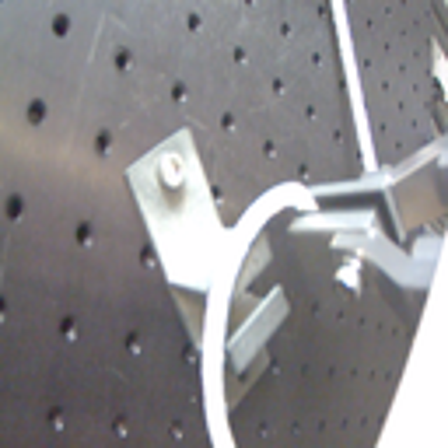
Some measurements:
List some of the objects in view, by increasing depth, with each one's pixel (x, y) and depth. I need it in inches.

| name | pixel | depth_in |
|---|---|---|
| metal screw | [173, 169] | 5.0 |
| silver metal bracket | [169, 187] | 5.1 |
| white cable | [348, 57] | 7.4 |

